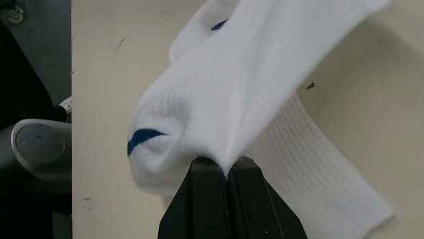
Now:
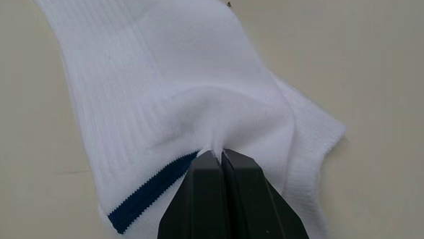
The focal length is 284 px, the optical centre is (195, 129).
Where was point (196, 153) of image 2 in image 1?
hidden
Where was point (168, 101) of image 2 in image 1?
hidden
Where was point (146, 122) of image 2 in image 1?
hidden
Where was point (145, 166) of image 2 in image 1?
hidden
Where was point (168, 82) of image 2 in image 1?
[253, 143]
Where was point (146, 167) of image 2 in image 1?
hidden
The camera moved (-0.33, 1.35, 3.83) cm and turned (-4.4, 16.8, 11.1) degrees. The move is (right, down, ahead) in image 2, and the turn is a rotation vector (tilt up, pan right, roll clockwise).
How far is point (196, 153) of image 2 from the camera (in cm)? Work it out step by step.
In image 1: hidden, so can't triangulate
Estimated depth ~ 10.2 cm
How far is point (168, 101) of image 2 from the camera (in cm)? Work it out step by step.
In image 1: hidden, so can't triangulate
Estimated depth ~ 11.1 cm
